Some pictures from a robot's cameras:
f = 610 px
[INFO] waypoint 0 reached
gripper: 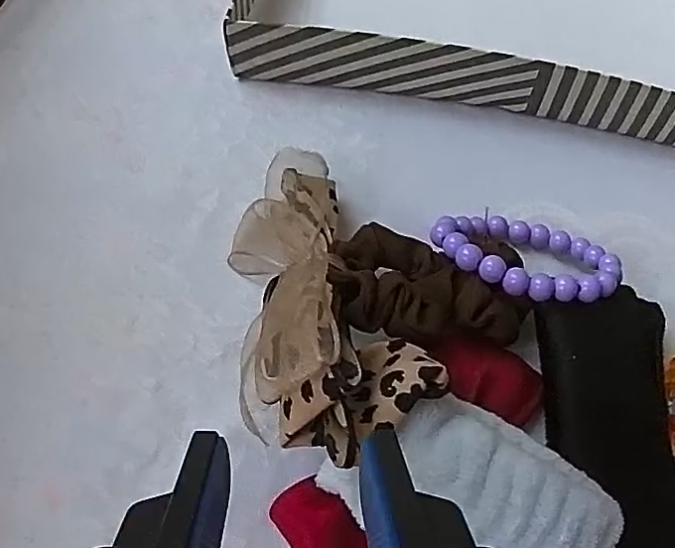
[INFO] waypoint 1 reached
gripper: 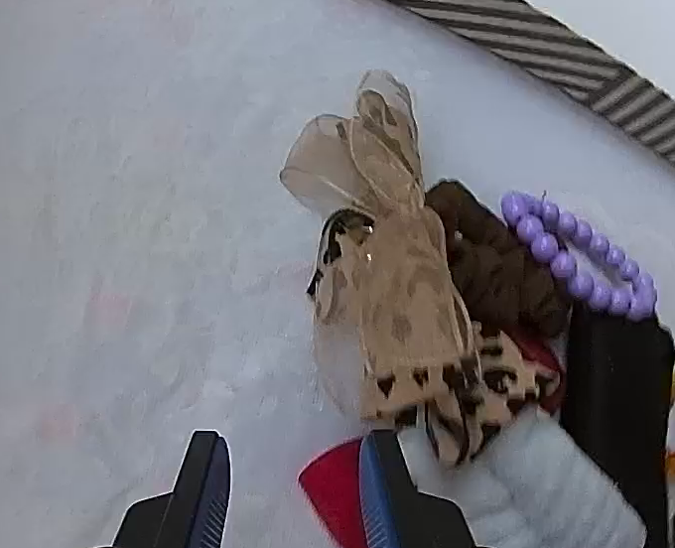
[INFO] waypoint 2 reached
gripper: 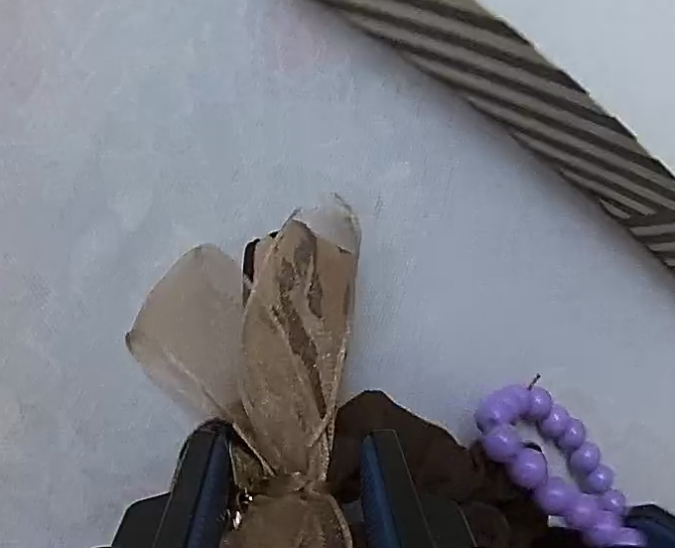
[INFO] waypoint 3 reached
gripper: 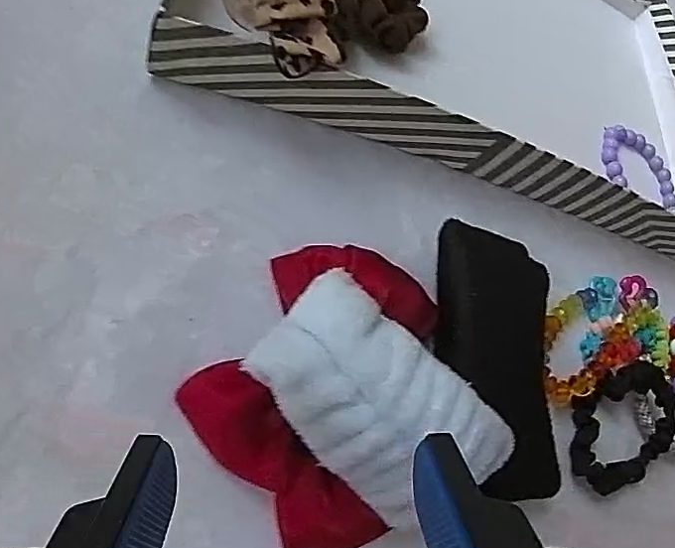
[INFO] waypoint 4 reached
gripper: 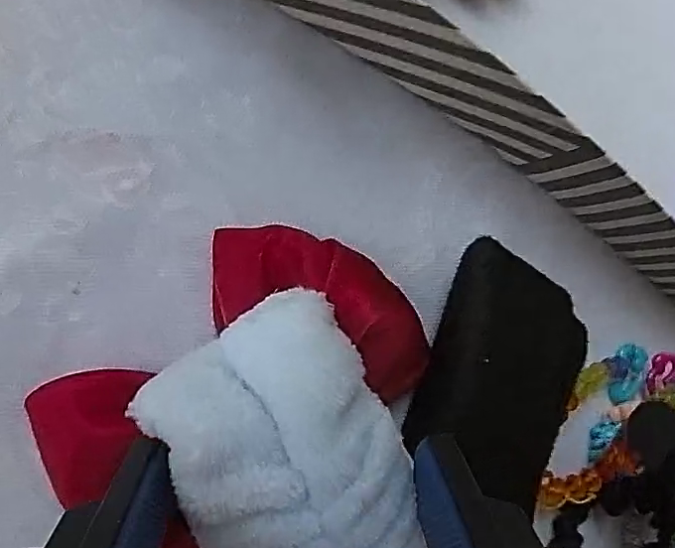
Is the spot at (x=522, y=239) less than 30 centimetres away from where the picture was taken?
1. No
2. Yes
2
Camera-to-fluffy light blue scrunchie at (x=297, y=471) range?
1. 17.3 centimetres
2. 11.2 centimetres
2
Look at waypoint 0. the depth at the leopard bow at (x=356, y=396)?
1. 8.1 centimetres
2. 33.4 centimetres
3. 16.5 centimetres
3
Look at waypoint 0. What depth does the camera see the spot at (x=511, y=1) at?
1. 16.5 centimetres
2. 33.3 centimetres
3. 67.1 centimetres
2
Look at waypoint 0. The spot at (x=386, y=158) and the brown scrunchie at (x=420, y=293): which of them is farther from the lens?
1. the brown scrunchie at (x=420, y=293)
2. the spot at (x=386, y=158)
2
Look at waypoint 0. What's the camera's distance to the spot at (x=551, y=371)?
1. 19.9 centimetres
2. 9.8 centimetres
1
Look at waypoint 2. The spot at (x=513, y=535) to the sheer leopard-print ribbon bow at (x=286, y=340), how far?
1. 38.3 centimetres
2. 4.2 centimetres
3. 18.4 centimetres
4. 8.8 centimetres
4
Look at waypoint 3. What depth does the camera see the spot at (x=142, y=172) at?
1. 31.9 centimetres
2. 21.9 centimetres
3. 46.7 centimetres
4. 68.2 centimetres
2
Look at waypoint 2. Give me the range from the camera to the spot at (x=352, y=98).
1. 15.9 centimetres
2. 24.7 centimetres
1
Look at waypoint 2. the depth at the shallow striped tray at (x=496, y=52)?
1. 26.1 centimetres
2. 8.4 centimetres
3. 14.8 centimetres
3
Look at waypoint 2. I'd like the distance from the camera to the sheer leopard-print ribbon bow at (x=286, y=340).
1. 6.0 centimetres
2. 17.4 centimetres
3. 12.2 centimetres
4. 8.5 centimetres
3
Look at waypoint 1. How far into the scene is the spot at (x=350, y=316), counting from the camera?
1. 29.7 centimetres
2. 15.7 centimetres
2
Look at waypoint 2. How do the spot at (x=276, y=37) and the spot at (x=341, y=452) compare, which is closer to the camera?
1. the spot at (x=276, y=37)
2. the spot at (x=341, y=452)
2
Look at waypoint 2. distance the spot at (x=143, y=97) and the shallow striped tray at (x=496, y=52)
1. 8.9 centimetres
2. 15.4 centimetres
1
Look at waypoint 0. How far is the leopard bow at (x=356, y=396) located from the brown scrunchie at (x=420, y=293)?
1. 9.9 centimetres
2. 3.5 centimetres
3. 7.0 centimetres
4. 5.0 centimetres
4
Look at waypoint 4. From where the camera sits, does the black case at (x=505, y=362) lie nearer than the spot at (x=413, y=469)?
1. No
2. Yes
1
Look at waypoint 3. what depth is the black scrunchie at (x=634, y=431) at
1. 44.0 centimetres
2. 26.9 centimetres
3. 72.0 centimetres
2
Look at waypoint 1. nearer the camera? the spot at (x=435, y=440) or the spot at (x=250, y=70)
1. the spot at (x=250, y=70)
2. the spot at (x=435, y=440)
2
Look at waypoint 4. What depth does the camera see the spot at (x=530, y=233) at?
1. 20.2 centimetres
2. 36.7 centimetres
1
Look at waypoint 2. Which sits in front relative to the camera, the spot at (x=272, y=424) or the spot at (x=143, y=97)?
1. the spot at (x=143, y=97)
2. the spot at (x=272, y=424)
2
